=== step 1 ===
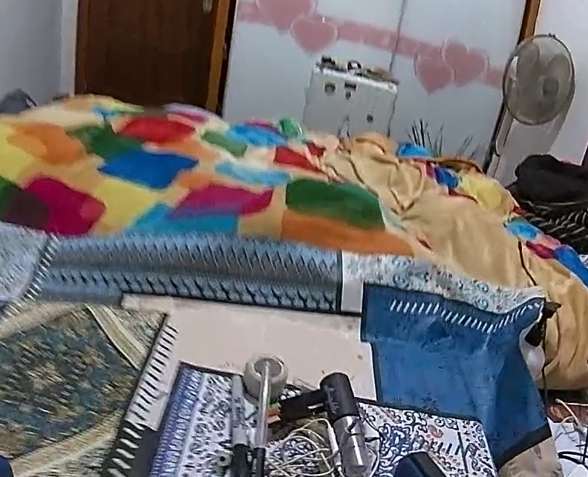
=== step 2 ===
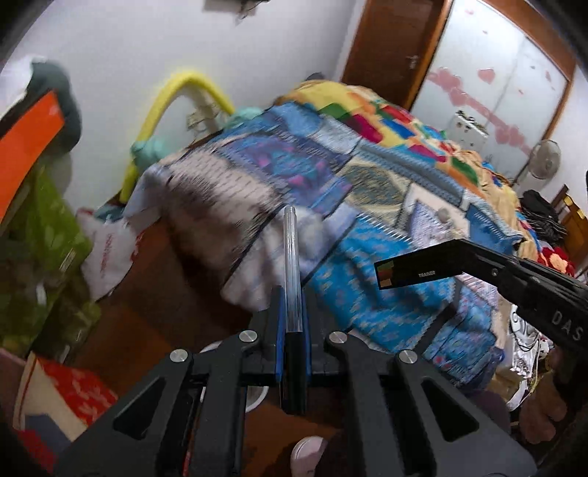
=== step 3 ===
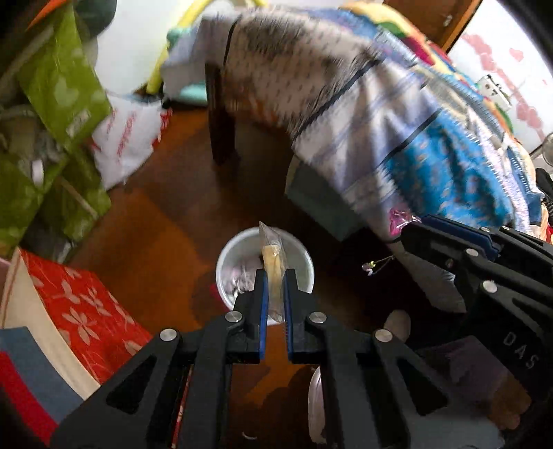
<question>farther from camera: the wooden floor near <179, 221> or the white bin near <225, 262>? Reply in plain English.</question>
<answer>Measured from the camera, the farther of the wooden floor near <179, 221> and the white bin near <225, 262> is the wooden floor.</answer>
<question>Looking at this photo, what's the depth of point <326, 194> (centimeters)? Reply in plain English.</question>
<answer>The picture puts point <326, 194> at a depth of 55.5 cm.</answer>
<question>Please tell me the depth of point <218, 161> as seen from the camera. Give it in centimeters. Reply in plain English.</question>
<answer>Point <218, 161> sits 62.8 cm from the camera.</answer>
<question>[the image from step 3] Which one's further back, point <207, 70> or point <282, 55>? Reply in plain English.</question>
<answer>Between point <282, 55> and point <207, 70>, the one that lies farther from the camera is point <207, 70>.</answer>
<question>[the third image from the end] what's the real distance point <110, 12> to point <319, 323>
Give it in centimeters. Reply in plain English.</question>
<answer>The distance from point <110, 12> to point <319, 323> is 261.4 cm.</answer>
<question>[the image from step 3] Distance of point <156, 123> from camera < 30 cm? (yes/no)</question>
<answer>No</answer>
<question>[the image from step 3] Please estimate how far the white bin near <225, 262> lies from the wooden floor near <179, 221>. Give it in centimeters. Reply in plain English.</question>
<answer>Measured point to point, the white bin near <225, 262> and the wooden floor near <179, 221> are 28.0 cm apart.</answer>
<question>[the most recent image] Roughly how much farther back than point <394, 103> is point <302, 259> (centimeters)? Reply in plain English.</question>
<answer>The range offset of point <302, 259> beyond point <394, 103> is 19.7 cm.</answer>
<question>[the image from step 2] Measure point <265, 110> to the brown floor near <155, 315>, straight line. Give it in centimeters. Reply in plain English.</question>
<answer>Measured point to point, point <265, 110> and the brown floor near <155, 315> are 78.8 cm apart.</answer>
